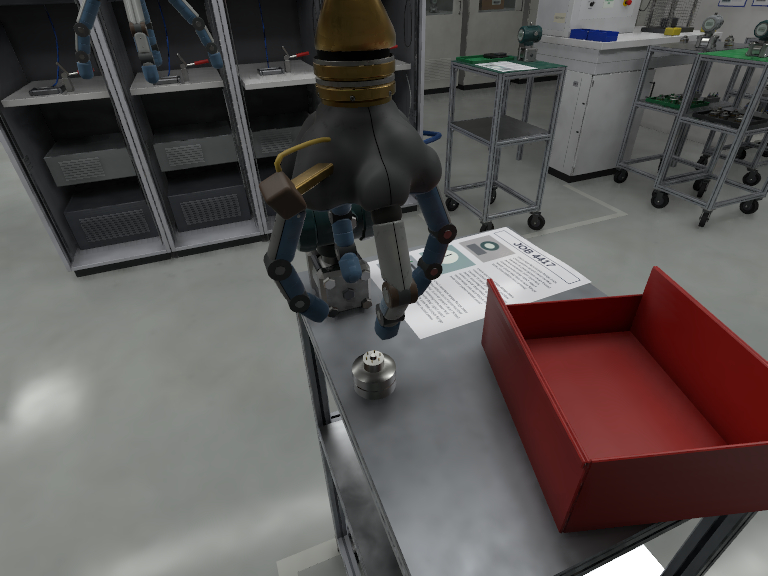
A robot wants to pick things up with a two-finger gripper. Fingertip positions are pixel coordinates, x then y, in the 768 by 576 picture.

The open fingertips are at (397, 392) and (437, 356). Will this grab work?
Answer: No

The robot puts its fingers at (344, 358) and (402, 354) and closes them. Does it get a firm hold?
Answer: No

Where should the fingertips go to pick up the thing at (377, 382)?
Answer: [[344, 379], [405, 374]]

